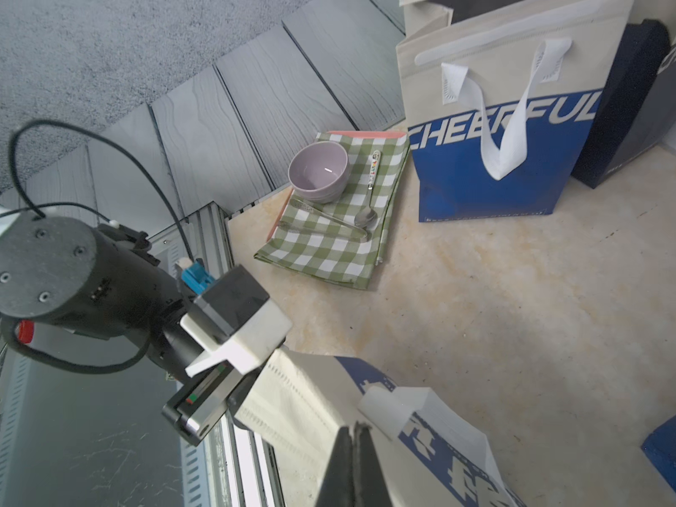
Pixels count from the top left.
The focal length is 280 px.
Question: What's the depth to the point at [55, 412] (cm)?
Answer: Approx. 52.8cm.

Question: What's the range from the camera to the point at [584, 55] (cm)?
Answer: Approx. 24.3cm.

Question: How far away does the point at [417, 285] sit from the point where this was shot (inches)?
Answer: Approx. 16.4in.

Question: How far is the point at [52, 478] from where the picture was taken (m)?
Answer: Approx. 0.468m.

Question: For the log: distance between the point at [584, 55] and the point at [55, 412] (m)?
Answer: Approx. 0.887m.

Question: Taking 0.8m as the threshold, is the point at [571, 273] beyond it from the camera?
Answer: No.

